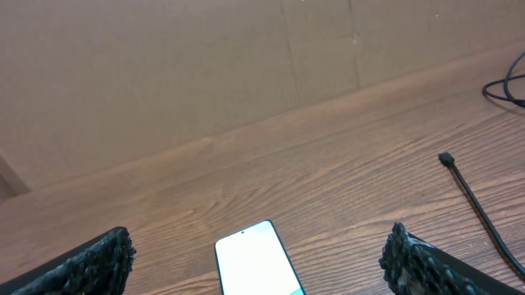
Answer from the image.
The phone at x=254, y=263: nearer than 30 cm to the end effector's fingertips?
Yep
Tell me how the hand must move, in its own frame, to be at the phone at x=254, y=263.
Left 0.8 cm; down 16.6 cm; forward 13.2 cm
